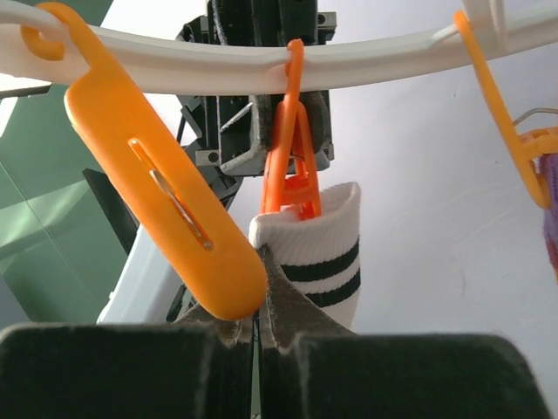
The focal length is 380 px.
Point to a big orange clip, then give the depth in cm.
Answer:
(167, 218), 8.4 cm

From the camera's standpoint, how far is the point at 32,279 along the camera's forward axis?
1715 millimetres

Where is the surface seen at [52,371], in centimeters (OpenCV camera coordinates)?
(-1.9, 1.4, 3.1)

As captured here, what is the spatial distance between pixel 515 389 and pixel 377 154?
1.763 feet

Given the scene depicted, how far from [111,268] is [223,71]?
58.67 inches

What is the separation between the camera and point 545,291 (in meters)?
0.499

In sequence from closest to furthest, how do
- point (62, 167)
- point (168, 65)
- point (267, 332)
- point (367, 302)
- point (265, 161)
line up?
1. point (267, 332)
2. point (168, 65)
3. point (265, 161)
4. point (367, 302)
5. point (62, 167)

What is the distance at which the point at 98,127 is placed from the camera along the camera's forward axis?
82mm

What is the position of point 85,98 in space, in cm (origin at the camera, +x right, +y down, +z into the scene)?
(-4.3, -2.5, 8.2)

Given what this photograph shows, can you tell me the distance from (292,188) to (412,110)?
0.401 meters

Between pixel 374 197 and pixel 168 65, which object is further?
pixel 374 197

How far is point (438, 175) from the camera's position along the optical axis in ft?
1.689

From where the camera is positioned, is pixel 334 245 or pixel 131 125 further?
pixel 334 245

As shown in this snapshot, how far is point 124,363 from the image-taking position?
3.1cm

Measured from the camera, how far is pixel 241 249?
0.280ft

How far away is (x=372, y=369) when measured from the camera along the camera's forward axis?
0.032 metres

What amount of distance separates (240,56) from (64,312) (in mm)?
1911

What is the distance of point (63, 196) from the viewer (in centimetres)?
145.2
